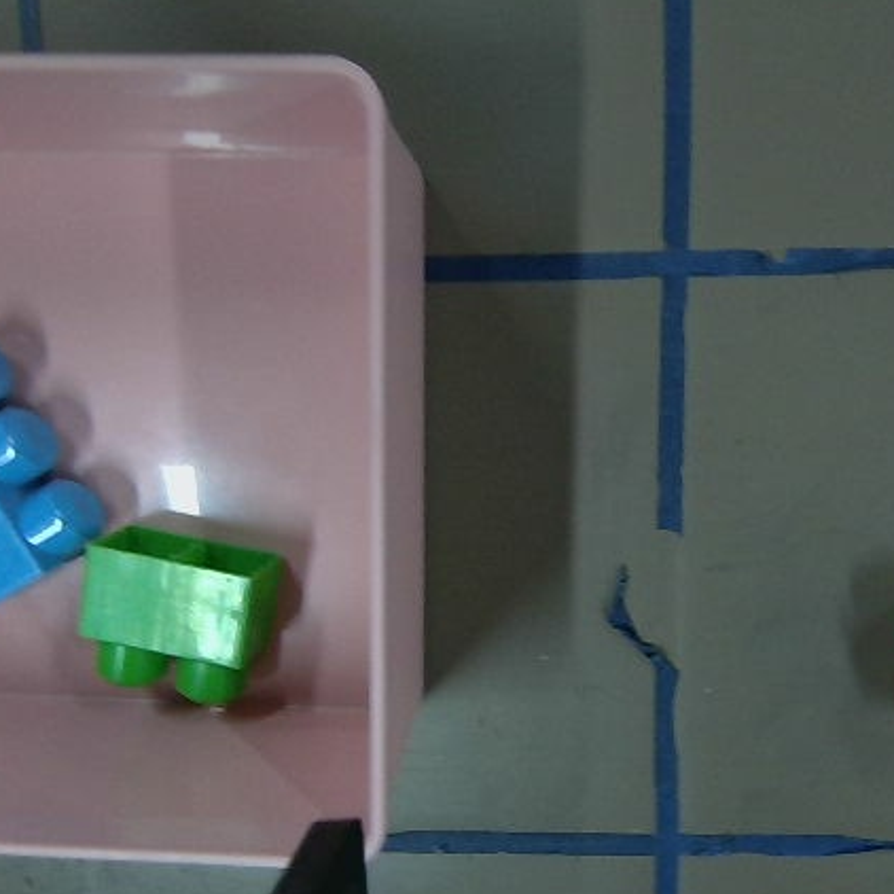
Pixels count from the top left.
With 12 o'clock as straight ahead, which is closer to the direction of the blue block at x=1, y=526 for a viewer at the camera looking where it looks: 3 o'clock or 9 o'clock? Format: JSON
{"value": "9 o'clock"}
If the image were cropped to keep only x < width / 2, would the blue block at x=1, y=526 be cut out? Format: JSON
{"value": "no"}
